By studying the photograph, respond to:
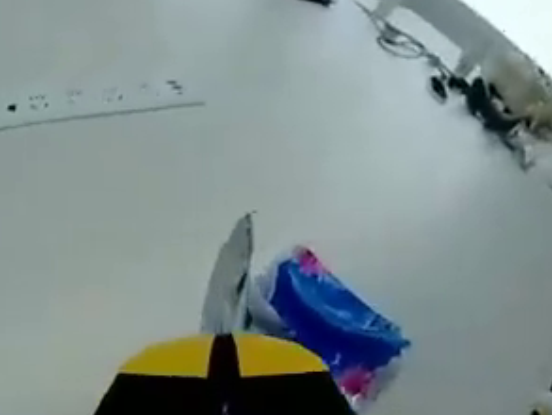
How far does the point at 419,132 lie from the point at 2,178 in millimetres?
655

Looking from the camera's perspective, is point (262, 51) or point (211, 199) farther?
point (262, 51)

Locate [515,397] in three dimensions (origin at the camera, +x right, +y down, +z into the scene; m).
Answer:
(0.299, 0.234, 0.384)

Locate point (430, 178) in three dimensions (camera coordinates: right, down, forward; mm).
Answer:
(247, -41, 602)

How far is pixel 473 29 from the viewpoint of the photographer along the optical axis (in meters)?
1.930

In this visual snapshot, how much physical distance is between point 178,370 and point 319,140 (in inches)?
17.98

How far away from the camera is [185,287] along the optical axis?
11.85 inches

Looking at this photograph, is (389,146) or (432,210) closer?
(432,210)

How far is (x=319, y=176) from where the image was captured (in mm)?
471

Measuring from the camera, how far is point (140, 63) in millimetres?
458

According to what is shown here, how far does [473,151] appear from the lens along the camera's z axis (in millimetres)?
781

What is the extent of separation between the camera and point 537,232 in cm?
69.8

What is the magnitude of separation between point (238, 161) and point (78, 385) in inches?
10.96

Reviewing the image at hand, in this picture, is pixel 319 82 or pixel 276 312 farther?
pixel 319 82

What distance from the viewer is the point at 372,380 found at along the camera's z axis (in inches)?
12.71

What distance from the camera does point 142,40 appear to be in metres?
0.495

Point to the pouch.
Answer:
(227, 276)

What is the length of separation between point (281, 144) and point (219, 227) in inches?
6.47
